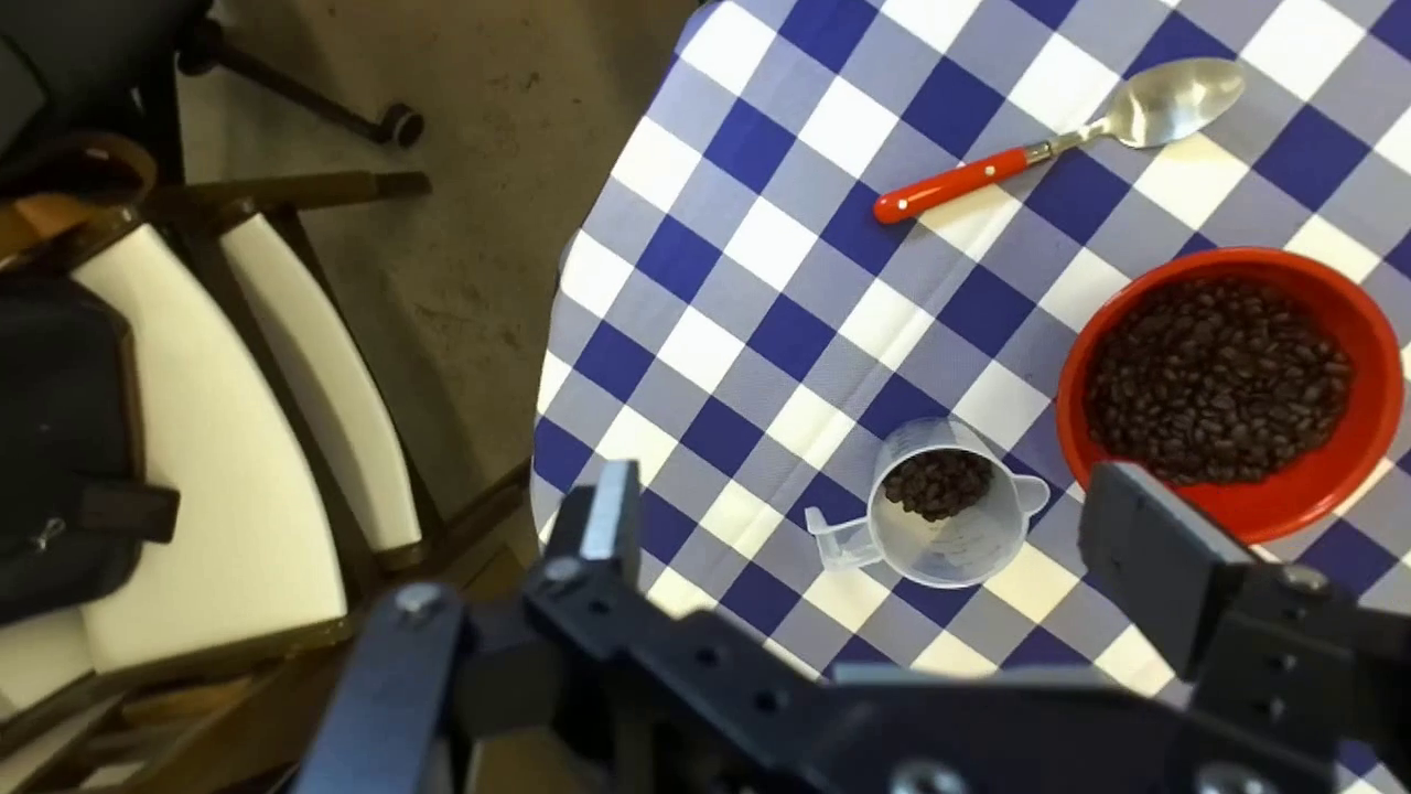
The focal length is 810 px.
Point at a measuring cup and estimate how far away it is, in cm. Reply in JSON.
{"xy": [948, 553], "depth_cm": 48.8}
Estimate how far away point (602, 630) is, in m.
0.10
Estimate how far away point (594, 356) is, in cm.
54.8
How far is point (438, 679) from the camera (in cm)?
9.5
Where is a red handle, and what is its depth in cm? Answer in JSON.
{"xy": [948, 185], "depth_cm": 46.8}
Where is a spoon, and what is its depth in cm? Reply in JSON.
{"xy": [1177, 95], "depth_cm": 44.2}
